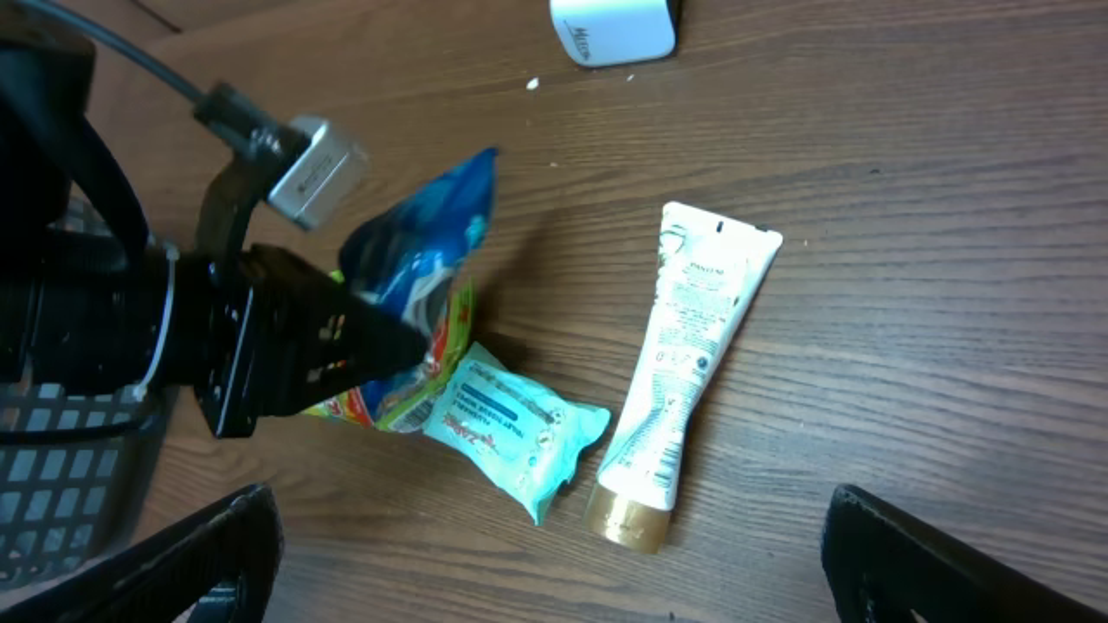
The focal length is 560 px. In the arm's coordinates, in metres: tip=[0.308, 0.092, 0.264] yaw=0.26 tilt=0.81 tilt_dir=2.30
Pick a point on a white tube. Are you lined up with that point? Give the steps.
White tube: at (717, 251)
Going straight down, the gripper lands at: (747, 480)
Offset right in the image ≈ -0.004 m
Offset up in the image ≈ 0.139 m
Image right, in the arm's axes = (cos(yaw), sin(yaw)) = (cos(0.26), sin(0.26)) = (0.966, 0.257)
Image up, in the arm's axes = (-sin(yaw), cos(yaw)) = (-0.257, 0.966)
Move = offset right × image right + offset up × image up = -0.004 × (0.966, 0.257) + 0.139 × (-0.257, 0.966) = (-0.040, 0.133) m
Goal = tip + move = (0.308, 0.092) + (-0.040, 0.133) = (0.268, 0.225) m
Distance to move = √((-0.040)² + 0.133²) = 0.139 m
Lined up (within 0.02 m)? 0.139 ≥ 0.02, so no
